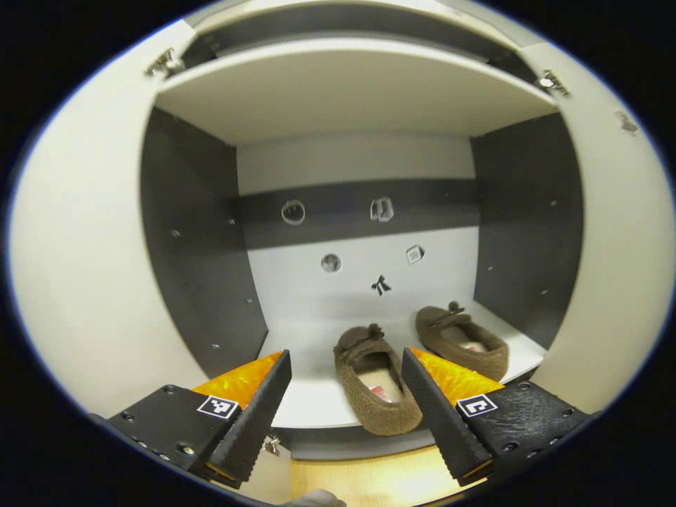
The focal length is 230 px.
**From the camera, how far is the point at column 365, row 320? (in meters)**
approx. 0.461 m

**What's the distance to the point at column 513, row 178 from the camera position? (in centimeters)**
approx. 29.0 cm

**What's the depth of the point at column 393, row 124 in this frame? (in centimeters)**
approx. 33.8 cm

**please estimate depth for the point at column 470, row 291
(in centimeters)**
approx. 46.0 cm

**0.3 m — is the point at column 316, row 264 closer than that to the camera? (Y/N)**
N

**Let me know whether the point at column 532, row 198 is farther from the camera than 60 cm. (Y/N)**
N

